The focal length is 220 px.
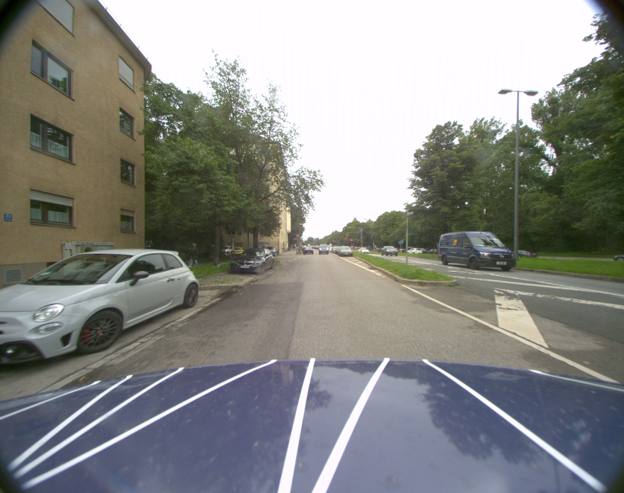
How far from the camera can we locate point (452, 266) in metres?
16.2

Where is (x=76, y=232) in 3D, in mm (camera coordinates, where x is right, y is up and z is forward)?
(-10436, 728, 9664)

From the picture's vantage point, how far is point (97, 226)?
34.9 feet

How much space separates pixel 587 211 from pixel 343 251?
33529 millimetres

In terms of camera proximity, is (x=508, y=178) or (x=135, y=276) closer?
(x=135, y=276)

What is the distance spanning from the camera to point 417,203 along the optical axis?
2679 centimetres

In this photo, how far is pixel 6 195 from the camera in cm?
733

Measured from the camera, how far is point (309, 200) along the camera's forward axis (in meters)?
22.7

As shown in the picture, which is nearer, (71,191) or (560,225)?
(71,191)

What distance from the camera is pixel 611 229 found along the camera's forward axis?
3267 cm

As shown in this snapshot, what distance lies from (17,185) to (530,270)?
79.2 ft

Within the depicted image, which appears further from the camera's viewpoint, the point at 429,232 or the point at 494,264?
the point at 429,232

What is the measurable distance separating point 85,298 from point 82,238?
987cm

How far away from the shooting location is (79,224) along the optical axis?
32.1 feet

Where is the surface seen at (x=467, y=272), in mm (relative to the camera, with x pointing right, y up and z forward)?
(8709, -1338, 12361)

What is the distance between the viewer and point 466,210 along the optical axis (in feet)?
80.7

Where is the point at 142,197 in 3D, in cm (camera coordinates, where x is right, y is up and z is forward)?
(-1061, 321, 1364)

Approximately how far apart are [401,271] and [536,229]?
4893cm

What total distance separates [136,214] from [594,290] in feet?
69.1

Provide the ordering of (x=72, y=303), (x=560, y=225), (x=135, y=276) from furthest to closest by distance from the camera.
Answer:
(x=560, y=225)
(x=135, y=276)
(x=72, y=303)

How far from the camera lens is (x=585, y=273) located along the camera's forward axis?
10.5m

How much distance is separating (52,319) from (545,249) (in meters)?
59.2

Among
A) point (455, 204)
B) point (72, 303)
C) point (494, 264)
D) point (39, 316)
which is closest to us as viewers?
point (39, 316)
